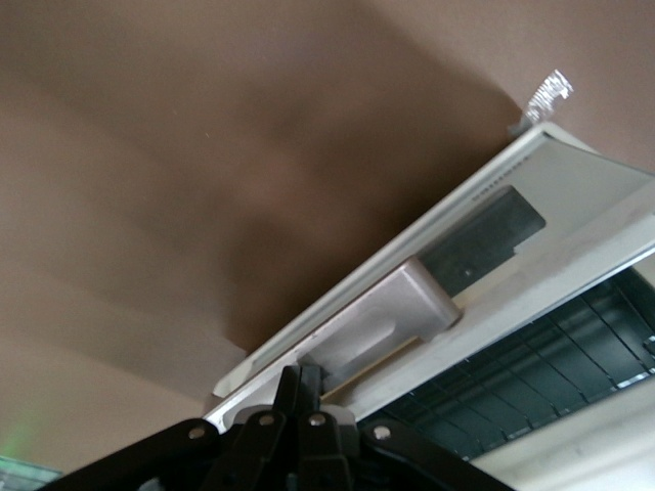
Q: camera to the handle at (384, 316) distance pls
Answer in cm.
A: approximately 22.5 cm
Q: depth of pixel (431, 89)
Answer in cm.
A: approximately 25.9 cm
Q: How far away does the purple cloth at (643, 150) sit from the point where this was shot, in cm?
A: no purple cloth in this image
